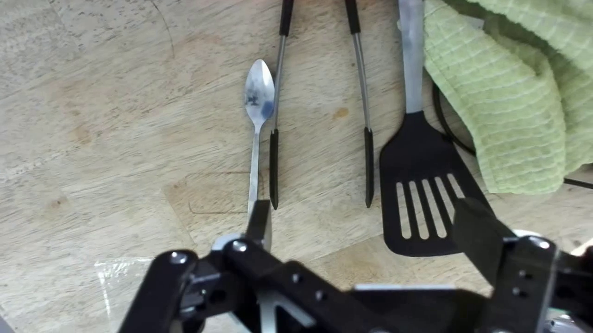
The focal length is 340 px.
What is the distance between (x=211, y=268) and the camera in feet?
0.363

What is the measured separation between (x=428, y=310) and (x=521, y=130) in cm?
22.4

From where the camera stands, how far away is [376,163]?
303mm

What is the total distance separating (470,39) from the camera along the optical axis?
23.2 centimetres

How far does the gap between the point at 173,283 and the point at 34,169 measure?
29.3 cm

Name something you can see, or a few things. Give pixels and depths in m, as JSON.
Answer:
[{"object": "black slotted spatula", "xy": [419, 152], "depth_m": 0.282}]

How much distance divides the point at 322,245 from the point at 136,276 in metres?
0.187

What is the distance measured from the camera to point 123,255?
332 millimetres

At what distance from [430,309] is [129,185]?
0.960 ft

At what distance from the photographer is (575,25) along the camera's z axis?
0.684ft

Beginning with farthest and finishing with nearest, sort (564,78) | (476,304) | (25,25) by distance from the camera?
(25,25) → (564,78) → (476,304)

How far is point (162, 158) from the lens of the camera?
0.303m

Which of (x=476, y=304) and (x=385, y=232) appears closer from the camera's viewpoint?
(x=476, y=304)

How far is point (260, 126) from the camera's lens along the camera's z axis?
0.286 m

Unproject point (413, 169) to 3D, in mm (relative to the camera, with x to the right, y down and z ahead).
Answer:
(96, 0, 284)

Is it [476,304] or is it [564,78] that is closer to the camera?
[476,304]

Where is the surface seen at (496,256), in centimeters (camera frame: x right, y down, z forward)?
(7.4, 3.3, 12.7)

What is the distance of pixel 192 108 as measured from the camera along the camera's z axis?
0.289 m
